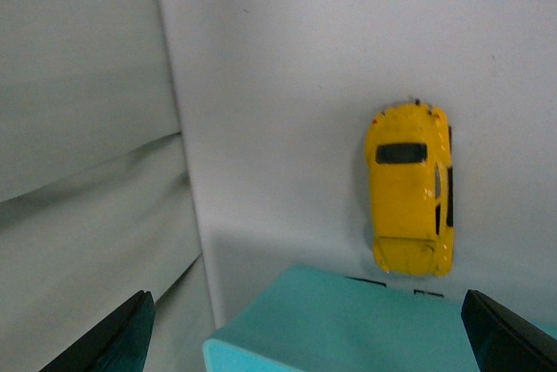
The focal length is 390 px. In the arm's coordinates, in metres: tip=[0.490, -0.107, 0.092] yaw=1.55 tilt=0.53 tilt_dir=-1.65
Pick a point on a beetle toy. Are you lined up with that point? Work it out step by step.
Beetle toy: pixel (410, 190)
Where the gripper would land: (407, 155)
Offset right in the image ≈ 0.005 m
Offset up in the image ≈ -0.017 m
Image right, in the arm's axes = (cos(yaw), sin(yaw)) = (cos(1.55), sin(1.55)) = (0.021, 1.000)
Image up, in the arm's axes = (-sin(yaw), cos(yaw)) = (-1.000, 0.021)
Move = offset right × image right + offset up × image up = 0.005 × (0.021, 1.000) + (-0.017) × (-1.000, 0.021) = (0.017, 0.005) m
Goal = tip + move = (0.490, -0.107) + (0.017, 0.005) = (0.507, -0.102) m
Length of the move = √(0.017² + 0.005²) = 0.018 m
Lined up (within 0.02 m)? 0.018 < 0.02, so yes
